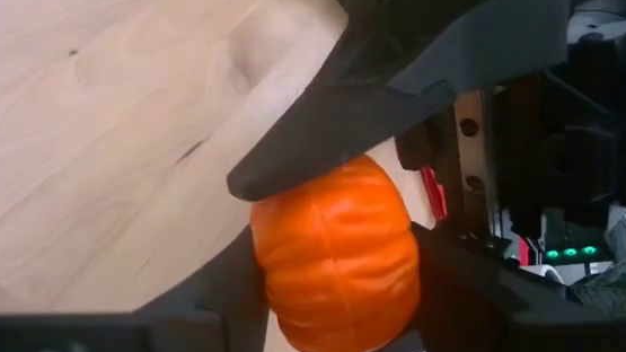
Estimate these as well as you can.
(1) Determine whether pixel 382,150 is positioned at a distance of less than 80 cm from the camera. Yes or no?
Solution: yes
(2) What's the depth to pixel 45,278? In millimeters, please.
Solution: The camera is 169 mm from pixel 45,278.
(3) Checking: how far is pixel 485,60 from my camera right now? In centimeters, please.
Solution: I'd say 8.9 cm.
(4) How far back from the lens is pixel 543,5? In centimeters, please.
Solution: It's roughly 8.5 cm from the lens.
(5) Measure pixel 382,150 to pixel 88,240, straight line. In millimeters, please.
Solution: Best guess: 297 mm.
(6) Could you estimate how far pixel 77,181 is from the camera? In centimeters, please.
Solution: Roughly 19.0 cm from the viewpoint.
